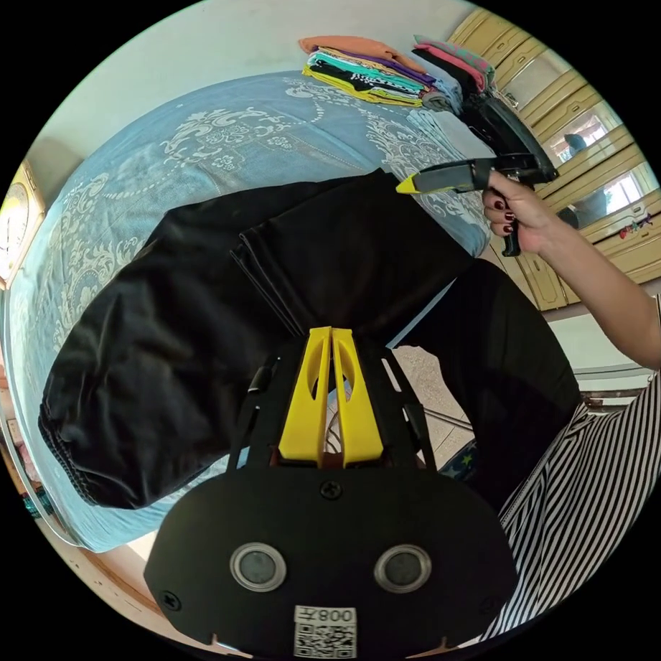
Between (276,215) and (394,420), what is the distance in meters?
0.346

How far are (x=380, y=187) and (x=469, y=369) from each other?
0.430 meters

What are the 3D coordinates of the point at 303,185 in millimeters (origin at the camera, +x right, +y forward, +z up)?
(-50, 320, 270)

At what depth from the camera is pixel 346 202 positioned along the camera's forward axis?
12.85 inches

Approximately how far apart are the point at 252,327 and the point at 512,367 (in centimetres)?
47.0

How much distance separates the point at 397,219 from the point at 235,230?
0.292 metres

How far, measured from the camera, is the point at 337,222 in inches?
12.51

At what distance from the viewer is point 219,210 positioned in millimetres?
285

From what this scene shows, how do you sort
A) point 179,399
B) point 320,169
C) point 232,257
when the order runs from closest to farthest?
point 179,399 → point 232,257 → point 320,169

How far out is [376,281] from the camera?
31.5 centimetres

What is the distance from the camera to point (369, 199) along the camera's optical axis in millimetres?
337

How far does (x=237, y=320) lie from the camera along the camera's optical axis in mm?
273

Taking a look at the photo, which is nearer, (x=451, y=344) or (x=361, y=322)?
(x=361, y=322)

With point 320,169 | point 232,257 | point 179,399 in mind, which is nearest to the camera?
point 179,399

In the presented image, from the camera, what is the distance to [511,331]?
30.9 centimetres

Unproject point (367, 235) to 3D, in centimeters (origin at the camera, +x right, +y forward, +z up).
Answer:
(6.4, 32.6, 16.6)

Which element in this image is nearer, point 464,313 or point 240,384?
point 240,384

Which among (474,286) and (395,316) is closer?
(395,316)

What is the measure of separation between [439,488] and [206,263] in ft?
1.179

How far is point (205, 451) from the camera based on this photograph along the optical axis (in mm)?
221

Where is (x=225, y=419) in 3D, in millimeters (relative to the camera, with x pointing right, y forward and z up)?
(-146, 241, -122)

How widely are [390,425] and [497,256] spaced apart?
7.472 feet

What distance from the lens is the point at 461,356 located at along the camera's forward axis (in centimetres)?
40.0
